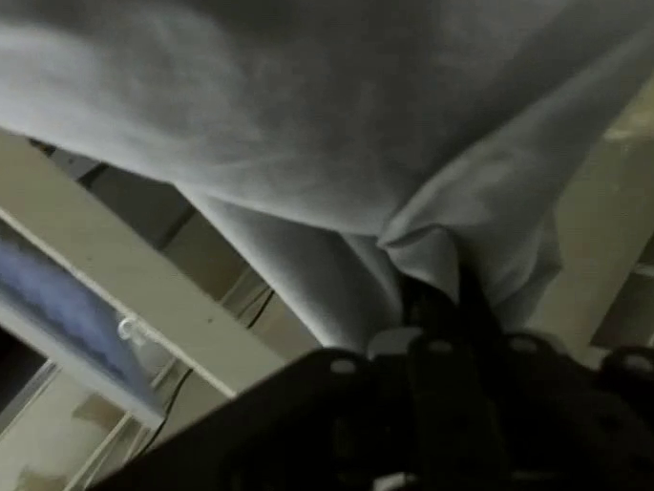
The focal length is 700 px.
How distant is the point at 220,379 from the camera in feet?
3.429

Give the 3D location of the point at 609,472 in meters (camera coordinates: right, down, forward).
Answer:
(0.035, 0.028, 0.089)

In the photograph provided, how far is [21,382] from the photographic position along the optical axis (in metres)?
2.376

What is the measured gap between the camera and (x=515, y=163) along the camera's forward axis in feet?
0.479

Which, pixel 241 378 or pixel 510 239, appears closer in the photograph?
pixel 510 239

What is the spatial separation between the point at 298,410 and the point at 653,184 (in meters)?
1.708

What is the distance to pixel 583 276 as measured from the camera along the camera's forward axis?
1.516 m

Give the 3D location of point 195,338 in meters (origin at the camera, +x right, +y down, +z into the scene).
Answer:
(-0.190, 0.134, 1.012)

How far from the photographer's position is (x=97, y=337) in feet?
5.438

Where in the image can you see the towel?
[277,68]

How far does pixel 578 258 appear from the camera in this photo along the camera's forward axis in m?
1.497

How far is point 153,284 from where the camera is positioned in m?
0.962

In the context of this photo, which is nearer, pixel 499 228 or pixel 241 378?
pixel 499 228

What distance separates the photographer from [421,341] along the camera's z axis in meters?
0.130

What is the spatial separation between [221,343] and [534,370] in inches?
37.13

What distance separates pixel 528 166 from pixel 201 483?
92mm

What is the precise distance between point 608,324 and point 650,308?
95mm

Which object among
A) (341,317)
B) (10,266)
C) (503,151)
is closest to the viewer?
(503,151)
